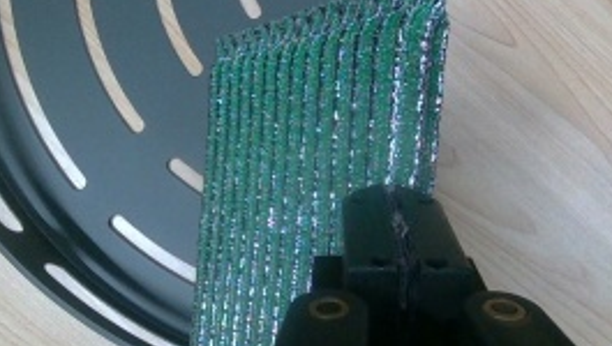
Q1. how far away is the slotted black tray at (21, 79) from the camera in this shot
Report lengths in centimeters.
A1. Around 26.3 centimeters

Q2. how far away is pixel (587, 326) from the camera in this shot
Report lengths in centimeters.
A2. Around 22.8 centimeters

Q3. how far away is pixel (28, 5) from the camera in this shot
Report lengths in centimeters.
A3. Around 26.6 centimeters

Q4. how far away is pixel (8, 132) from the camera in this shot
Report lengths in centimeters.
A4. Around 26.0 centimeters

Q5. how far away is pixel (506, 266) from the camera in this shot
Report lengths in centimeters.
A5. Around 23.4 centimeters

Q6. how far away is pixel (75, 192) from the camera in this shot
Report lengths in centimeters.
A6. Around 25.5 centimeters

